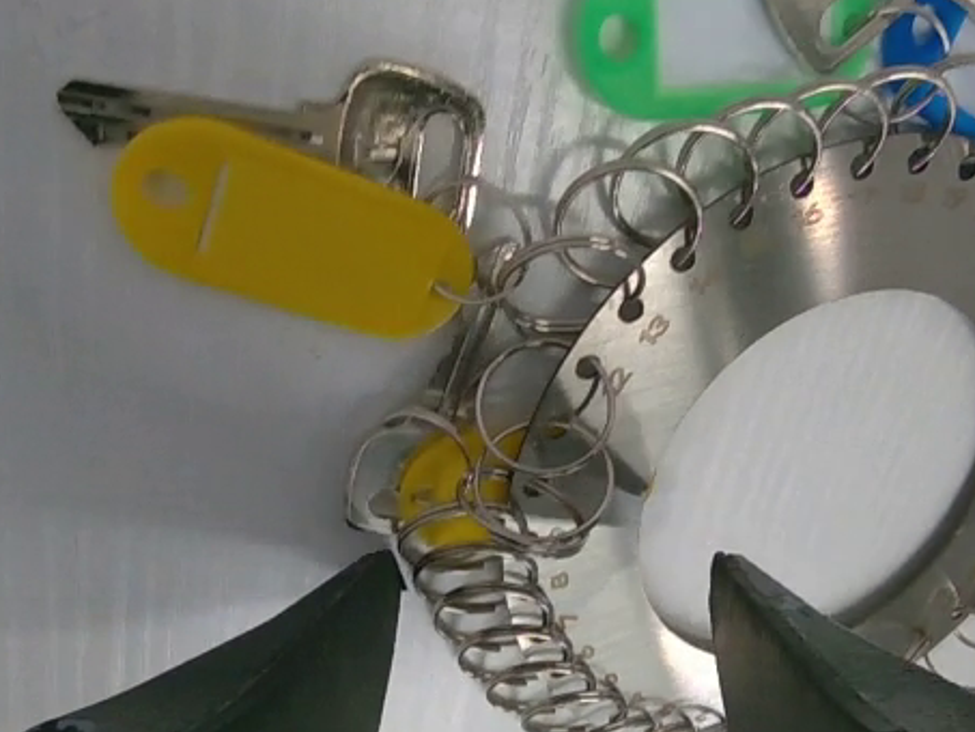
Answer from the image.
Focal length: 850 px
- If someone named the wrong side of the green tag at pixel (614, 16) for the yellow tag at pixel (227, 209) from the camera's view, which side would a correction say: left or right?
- Left.
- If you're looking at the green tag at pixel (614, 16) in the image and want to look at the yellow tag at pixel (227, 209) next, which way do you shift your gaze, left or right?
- Left.
